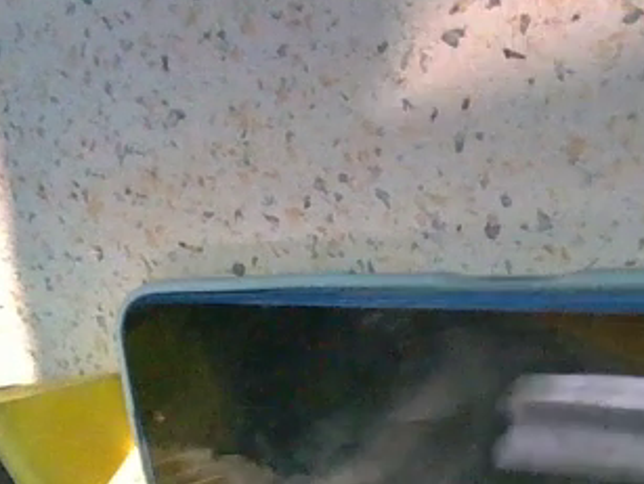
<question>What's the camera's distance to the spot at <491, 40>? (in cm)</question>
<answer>14.1 cm</answer>
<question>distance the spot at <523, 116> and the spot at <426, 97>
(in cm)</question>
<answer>1.9 cm</answer>
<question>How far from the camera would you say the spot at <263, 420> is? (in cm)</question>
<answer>17.9 cm</answer>
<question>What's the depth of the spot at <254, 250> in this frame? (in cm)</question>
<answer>18.1 cm</answer>
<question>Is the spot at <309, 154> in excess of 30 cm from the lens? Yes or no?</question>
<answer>no</answer>
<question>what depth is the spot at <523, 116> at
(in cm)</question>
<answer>13.9 cm</answer>
